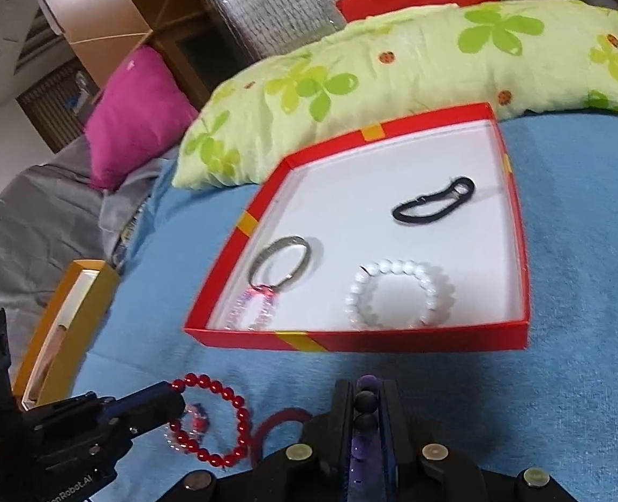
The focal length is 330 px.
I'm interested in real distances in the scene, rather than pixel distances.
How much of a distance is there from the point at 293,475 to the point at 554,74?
39.0cm

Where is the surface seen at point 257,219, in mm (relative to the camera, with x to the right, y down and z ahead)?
(-59, -37, 374)

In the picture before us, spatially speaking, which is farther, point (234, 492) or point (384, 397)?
point (384, 397)

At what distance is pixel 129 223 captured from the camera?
0.71m

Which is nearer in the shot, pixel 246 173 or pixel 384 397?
pixel 384 397

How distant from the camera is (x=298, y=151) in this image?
1.370 ft

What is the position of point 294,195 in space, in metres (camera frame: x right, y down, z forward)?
(-0.018, -0.066, 0.390)

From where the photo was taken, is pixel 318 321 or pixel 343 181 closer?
pixel 318 321

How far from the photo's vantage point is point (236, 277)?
0.33 m

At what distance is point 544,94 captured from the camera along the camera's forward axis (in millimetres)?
254

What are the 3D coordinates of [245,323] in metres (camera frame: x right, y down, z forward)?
(-0.055, 0.061, 0.274)

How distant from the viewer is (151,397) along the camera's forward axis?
0.17 metres

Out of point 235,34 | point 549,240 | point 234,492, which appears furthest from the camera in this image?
point 235,34

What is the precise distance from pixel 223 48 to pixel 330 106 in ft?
2.72

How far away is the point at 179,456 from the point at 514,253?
0.30 m

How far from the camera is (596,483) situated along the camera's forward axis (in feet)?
0.24

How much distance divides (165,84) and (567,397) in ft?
3.34

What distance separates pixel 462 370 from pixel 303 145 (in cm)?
35.3

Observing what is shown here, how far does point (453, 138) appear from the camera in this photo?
0.31 m

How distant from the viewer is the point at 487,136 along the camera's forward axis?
11.21 inches

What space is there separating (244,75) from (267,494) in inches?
25.74

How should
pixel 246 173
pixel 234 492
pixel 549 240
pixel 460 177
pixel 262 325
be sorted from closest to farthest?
pixel 234 492 < pixel 549 240 < pixel 460 177 < pixel 262 325 < pixel 246 173

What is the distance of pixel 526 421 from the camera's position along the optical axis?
11.7cm
